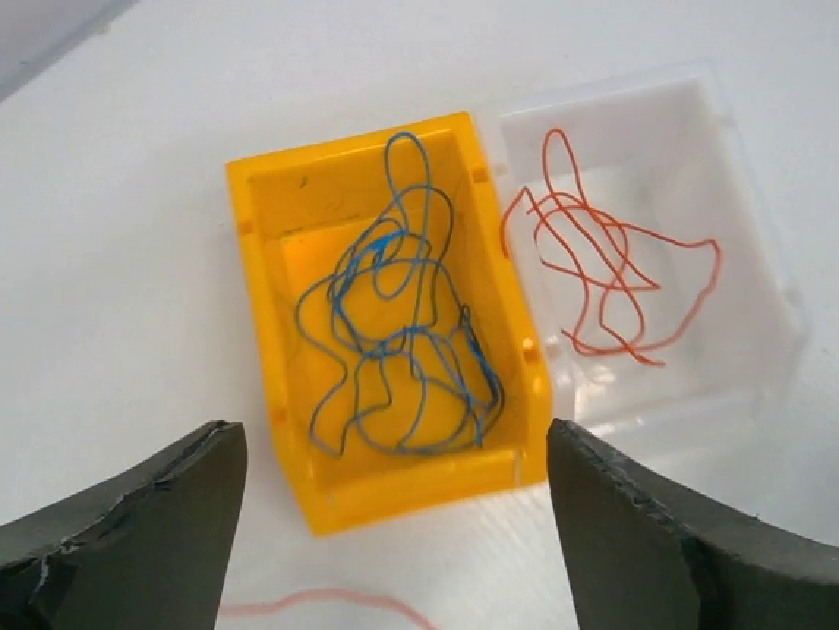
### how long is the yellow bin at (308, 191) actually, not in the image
7.0 inches.

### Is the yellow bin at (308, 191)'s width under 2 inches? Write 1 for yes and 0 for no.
0

